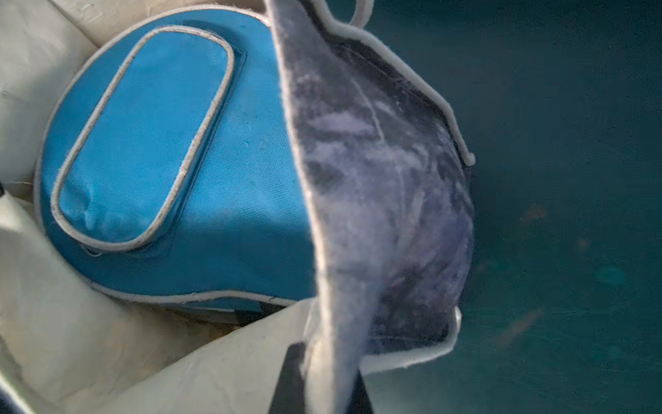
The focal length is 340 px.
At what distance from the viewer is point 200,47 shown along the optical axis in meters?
0.213

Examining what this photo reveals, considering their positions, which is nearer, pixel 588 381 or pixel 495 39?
pixel 588 381

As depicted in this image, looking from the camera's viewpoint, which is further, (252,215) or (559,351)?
(559,351)

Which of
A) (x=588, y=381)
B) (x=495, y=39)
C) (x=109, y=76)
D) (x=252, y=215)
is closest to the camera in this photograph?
(x=252, y=215)

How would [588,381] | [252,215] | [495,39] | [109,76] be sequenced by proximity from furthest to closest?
[495,39] > [588,381] > [109,76] > [252,215]

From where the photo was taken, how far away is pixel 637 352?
29.2 cm

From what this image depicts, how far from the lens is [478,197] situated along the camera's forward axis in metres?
0.345

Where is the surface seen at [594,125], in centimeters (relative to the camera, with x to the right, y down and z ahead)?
(24.2, -7.2, 33.0)

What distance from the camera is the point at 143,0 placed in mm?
241

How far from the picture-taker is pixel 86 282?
0.208 m

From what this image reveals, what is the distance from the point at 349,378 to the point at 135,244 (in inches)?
6.89

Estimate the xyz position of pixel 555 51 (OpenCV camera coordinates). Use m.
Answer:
(0.225, -0.149, 0.352)

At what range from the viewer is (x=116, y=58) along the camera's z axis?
0.229m

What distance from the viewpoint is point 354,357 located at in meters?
0.077

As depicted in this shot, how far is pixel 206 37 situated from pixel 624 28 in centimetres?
39.1

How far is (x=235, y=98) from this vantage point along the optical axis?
206 mm

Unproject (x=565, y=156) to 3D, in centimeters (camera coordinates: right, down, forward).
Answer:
(21.6, -4.5, 33.2)

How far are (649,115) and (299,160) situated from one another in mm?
379

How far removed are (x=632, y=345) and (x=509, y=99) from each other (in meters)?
0.218

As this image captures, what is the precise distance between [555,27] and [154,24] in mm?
385

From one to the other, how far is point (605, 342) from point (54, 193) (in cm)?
42.7

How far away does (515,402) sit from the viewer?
1.005 ft

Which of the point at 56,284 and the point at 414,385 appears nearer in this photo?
the point at 56,284
